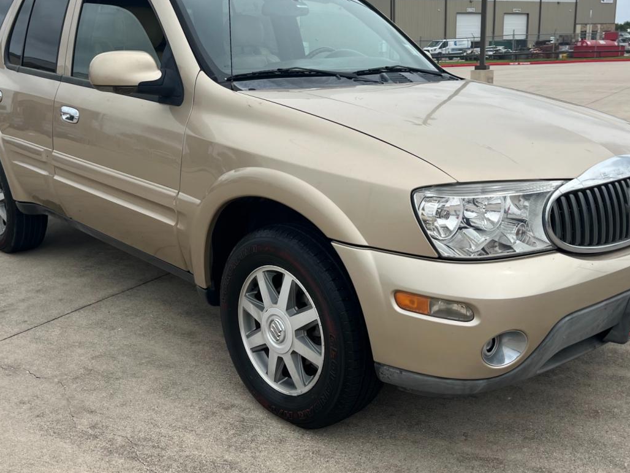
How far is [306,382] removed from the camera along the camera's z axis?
2798mm

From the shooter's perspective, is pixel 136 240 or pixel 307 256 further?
pixel 136 240

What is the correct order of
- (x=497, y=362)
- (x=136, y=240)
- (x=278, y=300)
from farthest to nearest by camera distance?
(x=136, y=240) > (x=278, y=300) > (x=497, y=362)

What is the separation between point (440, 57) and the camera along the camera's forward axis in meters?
46.1

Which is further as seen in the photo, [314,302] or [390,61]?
[390,61]

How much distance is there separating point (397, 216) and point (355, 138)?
359mm

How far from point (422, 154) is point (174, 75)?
1.32 metres

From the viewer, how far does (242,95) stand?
289 centimetres

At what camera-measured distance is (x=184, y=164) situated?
307cm

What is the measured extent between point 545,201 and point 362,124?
696 millimetres

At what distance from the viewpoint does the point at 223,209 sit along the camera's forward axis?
9.65 ft

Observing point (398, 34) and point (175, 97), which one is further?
point (398, 34)

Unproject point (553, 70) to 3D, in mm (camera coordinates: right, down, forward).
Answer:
(9836, -6844, 29068)

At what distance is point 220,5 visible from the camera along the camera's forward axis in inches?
136

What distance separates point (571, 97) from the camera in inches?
595

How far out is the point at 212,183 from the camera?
115 inches

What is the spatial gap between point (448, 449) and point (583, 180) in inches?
44.4

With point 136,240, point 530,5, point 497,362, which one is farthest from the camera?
point 530,5

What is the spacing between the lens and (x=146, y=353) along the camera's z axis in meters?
3.55

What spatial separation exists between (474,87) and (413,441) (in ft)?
5.77

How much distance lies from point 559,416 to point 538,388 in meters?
0.25

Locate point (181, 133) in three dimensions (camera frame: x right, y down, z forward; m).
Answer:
(-0.58, -0.45, 3.08)

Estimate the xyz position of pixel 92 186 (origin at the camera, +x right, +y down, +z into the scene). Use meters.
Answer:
(-1.17, -0.26, 3.73)
